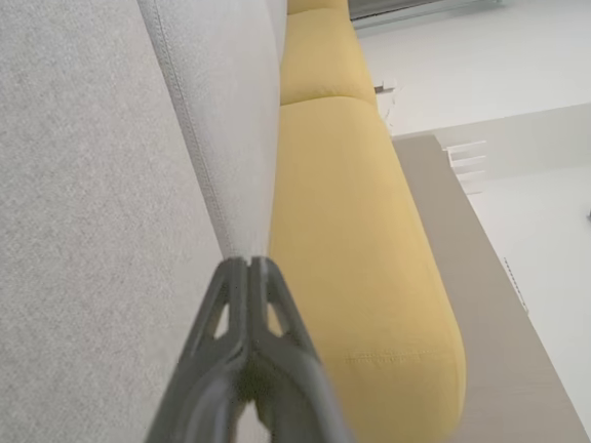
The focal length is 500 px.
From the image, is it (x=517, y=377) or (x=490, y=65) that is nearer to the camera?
(x=517, y=377)

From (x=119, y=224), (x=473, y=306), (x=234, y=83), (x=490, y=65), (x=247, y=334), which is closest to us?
(x=247, y=334)

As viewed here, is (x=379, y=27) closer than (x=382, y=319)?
No

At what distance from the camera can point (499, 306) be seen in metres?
1.260

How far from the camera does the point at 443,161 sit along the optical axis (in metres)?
1.874

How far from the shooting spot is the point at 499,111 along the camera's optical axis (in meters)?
2.065

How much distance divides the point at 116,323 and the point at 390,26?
3.396 m

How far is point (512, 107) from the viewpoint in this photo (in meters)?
2.074

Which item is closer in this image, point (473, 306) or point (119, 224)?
point (119, 224)

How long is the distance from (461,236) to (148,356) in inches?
52.81

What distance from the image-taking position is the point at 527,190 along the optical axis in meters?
2.071

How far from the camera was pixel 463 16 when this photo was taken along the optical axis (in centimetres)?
318.3

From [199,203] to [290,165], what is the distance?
874 mm

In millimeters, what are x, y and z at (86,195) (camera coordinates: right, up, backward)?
(-106, 13, -246)

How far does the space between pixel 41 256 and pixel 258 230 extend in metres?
0.647

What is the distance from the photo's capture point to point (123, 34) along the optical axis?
13.33 inches

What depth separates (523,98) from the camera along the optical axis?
2.115 m

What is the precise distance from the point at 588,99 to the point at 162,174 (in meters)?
2.096

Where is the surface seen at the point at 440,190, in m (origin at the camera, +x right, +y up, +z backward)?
(0.477, 0.103, -1.722)

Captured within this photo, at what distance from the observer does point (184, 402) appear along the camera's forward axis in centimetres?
6.8

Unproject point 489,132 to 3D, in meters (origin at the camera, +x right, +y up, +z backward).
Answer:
(0.757, 0.348, -2.052)

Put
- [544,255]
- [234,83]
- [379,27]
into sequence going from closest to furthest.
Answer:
1. [234,83]
2. [544,255]
3. [379,27]

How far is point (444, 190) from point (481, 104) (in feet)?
2.118
